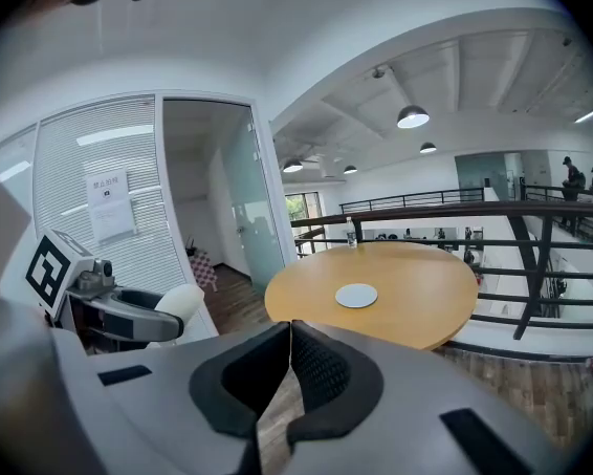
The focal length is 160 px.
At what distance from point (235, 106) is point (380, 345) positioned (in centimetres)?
207.8

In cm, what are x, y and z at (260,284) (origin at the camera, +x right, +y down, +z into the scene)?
(-53.4, 69.7, 224.1)

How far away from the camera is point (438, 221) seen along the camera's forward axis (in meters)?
4.297

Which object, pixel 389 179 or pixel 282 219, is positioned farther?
pixel 389 179

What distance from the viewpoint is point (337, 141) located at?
525.3cm

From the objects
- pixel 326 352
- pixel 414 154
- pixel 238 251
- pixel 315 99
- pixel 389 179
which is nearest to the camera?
pixel 326 352

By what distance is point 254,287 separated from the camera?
2.436 meters

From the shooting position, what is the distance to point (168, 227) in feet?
3.090

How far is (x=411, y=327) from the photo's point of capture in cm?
33.2

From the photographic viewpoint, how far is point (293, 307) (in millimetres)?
569

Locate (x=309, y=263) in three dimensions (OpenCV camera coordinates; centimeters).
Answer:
(8.4, 16.8, 100.2)

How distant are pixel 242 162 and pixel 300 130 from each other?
3308 millimetres

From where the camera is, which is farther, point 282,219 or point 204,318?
point 282,219

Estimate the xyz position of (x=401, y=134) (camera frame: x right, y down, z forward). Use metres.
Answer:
(4.003, -3.922, 4.766)

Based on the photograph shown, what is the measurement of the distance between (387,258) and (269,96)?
6.434ft

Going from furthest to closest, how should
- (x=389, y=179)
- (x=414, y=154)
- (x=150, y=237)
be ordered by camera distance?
(x=389, y=179)
(x=414, y=154)
(x=150, y=237)

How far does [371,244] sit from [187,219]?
4095 millimetres

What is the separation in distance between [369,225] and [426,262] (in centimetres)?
615.7

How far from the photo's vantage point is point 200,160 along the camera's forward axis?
3.579 metres

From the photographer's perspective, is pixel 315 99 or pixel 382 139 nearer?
pixel 315 99

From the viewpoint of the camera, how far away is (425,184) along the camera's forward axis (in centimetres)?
477.8

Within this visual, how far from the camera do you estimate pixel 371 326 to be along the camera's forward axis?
386 mm

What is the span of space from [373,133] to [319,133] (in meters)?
2.139
